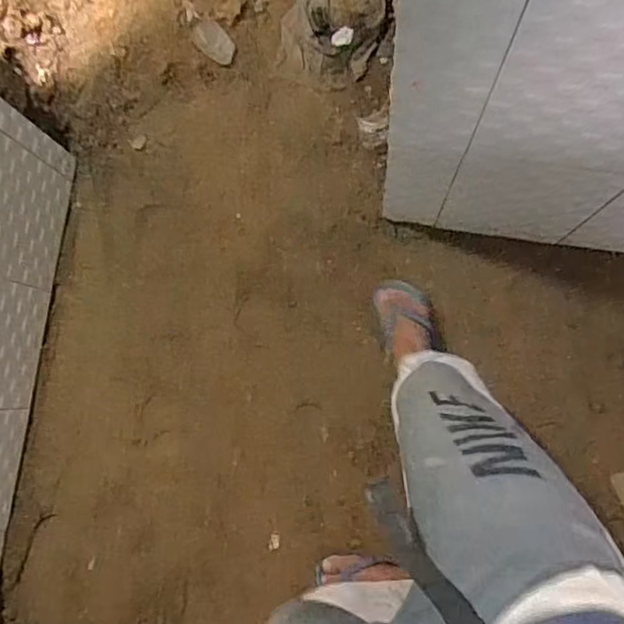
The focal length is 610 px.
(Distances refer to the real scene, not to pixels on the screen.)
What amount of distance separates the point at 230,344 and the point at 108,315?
28.1 centimetres

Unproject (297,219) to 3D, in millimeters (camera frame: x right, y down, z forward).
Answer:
(-32, -206, 1346)

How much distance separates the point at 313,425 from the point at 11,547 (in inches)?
26.84

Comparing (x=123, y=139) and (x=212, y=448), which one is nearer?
(x=212, y=448)

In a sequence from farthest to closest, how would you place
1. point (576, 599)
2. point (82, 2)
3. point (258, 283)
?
point (82, 2) → point (258, 283) → point (576, 599)

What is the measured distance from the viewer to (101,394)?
1336mm

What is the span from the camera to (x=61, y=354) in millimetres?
1339

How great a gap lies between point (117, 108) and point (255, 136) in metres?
0.351

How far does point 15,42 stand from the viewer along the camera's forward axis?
56.91 inches

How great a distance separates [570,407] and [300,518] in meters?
0.607

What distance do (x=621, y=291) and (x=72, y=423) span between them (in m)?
1.202

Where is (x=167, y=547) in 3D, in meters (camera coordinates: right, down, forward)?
(-0.307, 0.498, 1.283)

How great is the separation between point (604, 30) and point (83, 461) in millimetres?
1216

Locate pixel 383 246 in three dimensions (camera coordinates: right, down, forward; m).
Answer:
(0.156, -0.143, 1.329)

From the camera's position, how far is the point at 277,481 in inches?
50.98

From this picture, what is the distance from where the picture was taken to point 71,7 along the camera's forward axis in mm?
1500

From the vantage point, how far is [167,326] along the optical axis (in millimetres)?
1355

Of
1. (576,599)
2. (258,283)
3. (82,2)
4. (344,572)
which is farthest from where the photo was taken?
(82,2)

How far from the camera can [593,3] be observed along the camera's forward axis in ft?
1.768

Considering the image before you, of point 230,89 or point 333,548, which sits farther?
point 230,89

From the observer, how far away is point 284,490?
50.77 inches

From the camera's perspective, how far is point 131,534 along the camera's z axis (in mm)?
1294

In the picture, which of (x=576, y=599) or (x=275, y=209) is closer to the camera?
(x=576, y=599)
